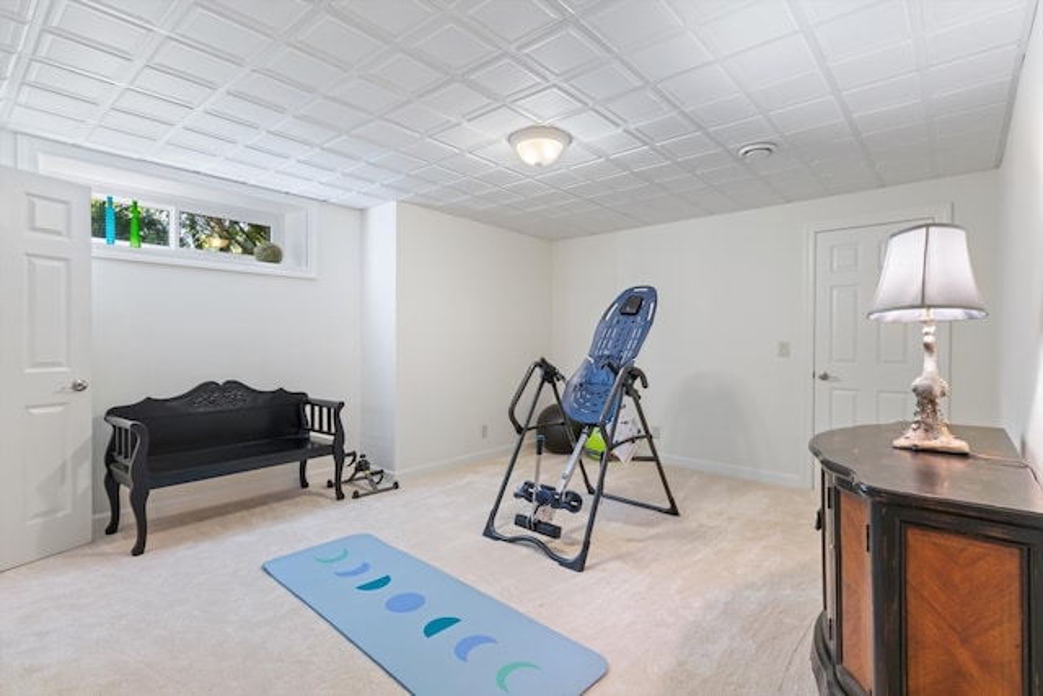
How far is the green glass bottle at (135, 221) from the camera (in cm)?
342.2
